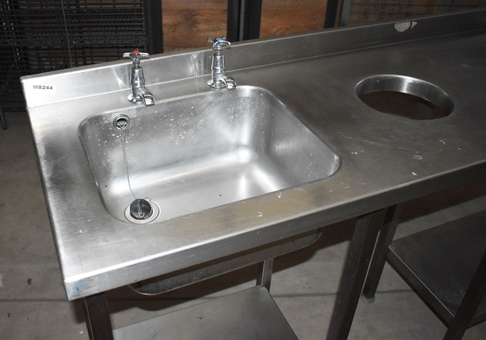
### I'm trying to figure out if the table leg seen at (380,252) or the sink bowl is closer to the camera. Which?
The sink bowl is closer to the camera.

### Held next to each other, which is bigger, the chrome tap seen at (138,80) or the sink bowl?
bigger is the sink bowl

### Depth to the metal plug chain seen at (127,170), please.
Around 1.48 meters.

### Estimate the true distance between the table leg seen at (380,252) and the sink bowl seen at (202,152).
0.63 meters or so.

